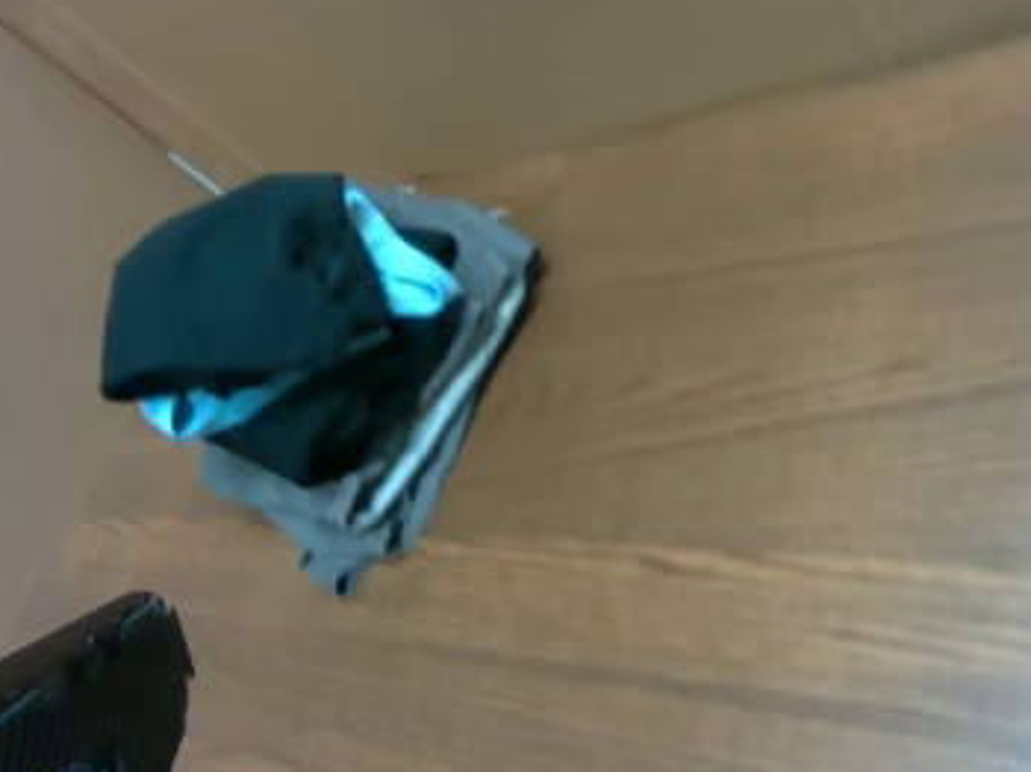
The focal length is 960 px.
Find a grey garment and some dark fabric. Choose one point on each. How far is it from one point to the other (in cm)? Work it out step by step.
Grey garment: pixel (354, 520), depth ≈ 67.1 cm
Dark fabric: pixel (248, 290), depth ≈ 65.0 cm
Offset across the image ≈ 17.4 cm
Depth offset = 67.1 − 65.0 = 2.1 cm
Distance = √(offset across the image² + depth offset²) = √(17.4² + 2.1²) = 17.5 cm
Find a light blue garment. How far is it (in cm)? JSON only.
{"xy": [419, 287], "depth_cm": 69.2}
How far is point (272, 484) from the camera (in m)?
0.714
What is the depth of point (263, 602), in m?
0.732
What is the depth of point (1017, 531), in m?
0.467
